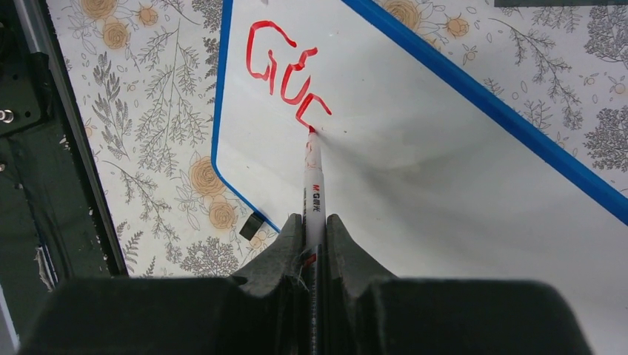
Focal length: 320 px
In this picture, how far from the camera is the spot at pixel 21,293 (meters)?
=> About 0.34 meters.
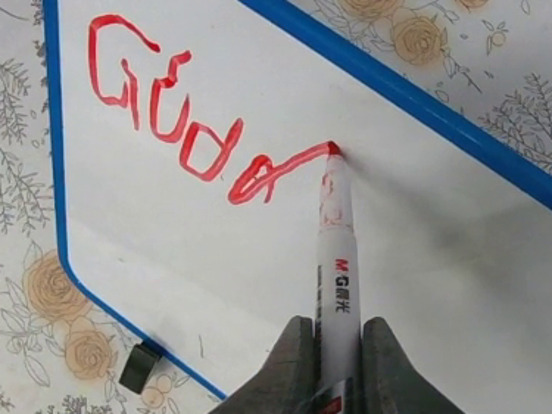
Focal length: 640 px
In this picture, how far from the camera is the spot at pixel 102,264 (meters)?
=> About 0.30 meters.
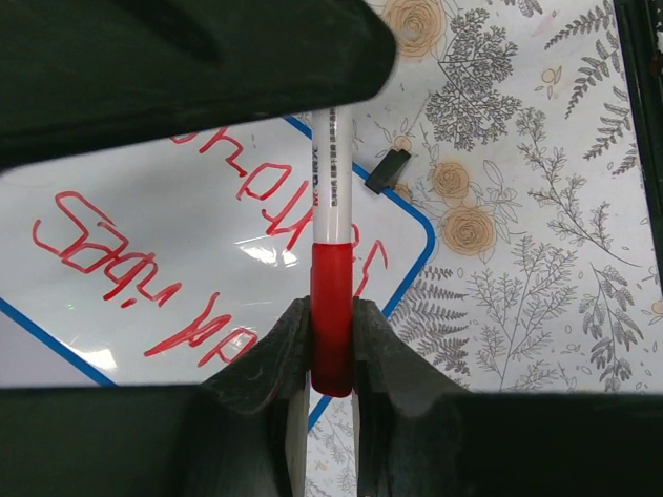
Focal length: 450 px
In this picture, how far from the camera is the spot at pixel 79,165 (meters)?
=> About 0.29 meters.
